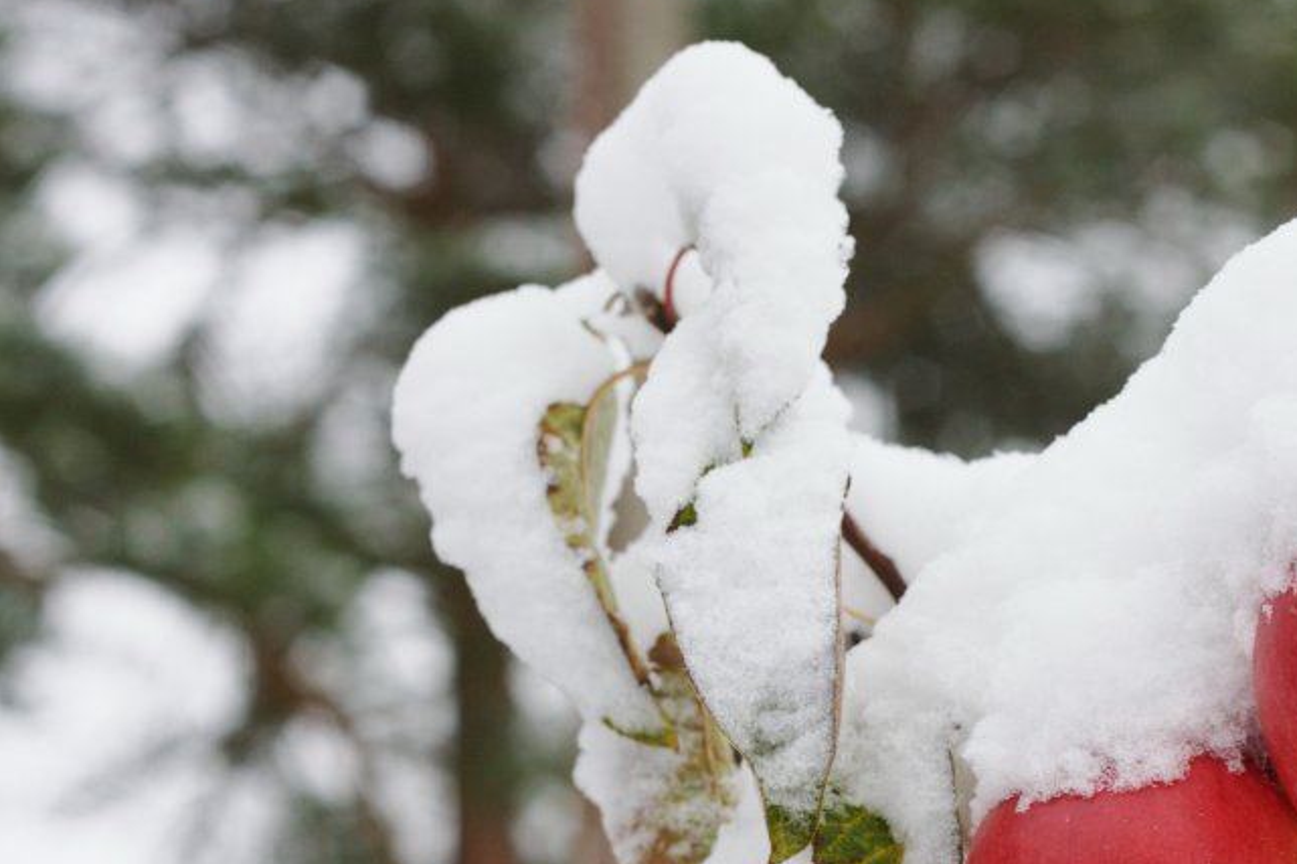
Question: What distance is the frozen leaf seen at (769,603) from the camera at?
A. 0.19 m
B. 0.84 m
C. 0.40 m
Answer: C. 0.40 m

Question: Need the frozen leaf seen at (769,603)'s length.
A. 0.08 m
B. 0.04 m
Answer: A. 0.08 m

